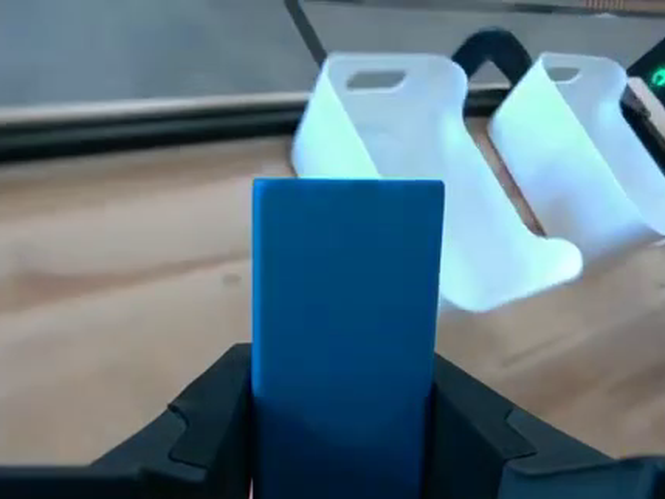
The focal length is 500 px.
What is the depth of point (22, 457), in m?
0.242
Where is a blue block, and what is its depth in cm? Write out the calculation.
Position in the image: (346, 233)
Edges: (253, 356), (433, 356)
Span in pixels = 433 - 253 = 180 px
Actual span: about 2.9 cm
Distance from the camera = focal length * actual span / span in pixels = 500 * 2.9 / 180 = 8.1 cm
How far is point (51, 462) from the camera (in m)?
0.245
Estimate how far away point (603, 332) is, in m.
0.438
